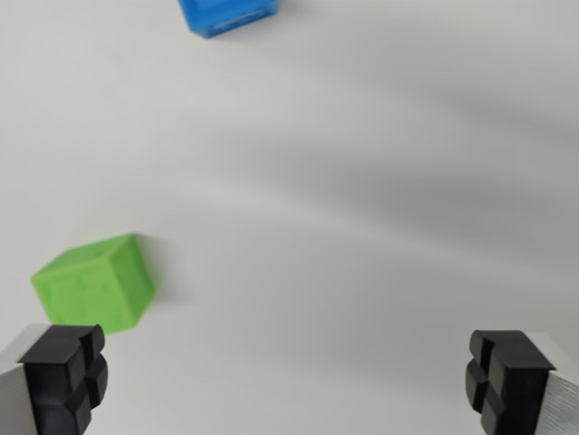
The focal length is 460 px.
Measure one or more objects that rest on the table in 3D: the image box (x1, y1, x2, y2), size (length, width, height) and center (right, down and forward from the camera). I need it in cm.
1. green block: [32, 235, 155, 334]; [5.6, 5.5, 5.4]; [-13.3, 4.7, 33.0] cm

